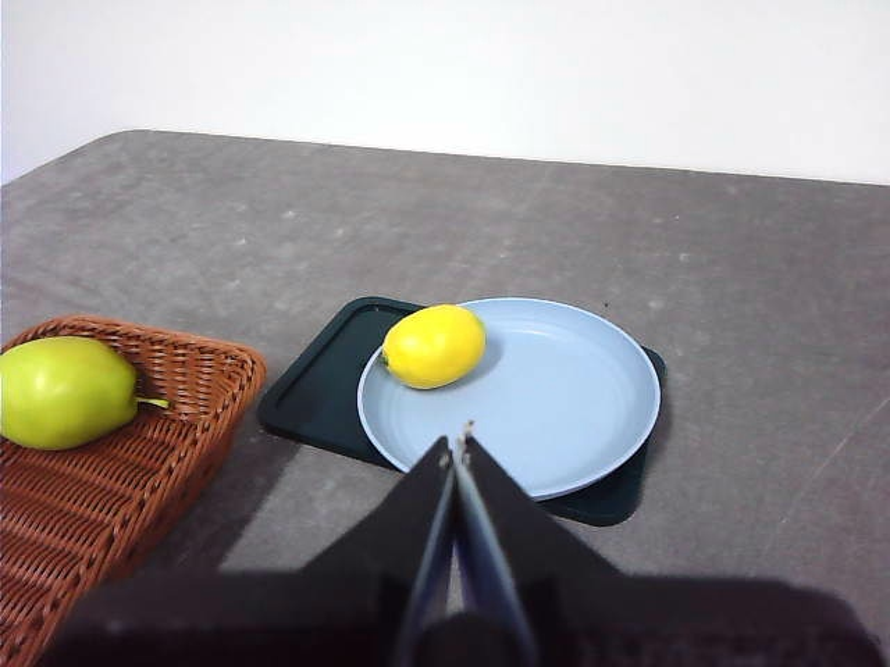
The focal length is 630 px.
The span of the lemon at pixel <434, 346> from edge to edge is 0.072 m.
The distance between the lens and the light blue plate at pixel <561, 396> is 0.436 m.
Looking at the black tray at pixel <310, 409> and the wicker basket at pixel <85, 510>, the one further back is the black tray.
